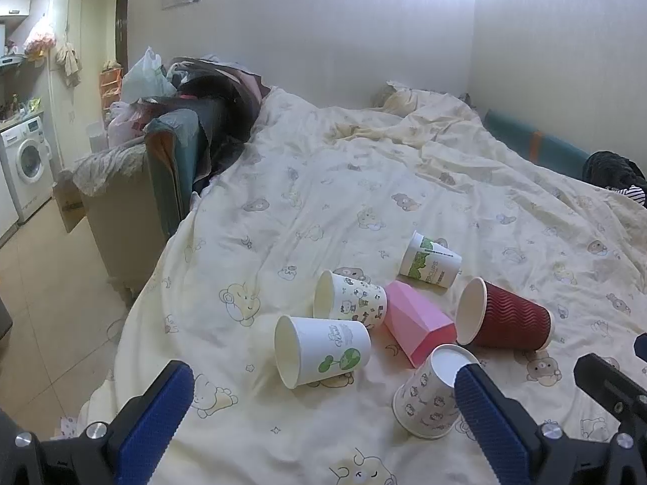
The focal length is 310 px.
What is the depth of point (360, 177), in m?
0.75
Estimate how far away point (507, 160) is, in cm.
92.7
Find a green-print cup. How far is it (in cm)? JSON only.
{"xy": [311, 349], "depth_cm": 26.2}
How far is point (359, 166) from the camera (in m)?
0.84
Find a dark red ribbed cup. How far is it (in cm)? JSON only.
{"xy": [495, 318], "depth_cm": 31.2}
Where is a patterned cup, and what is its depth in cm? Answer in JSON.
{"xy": [425, 408], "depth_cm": 23.9}
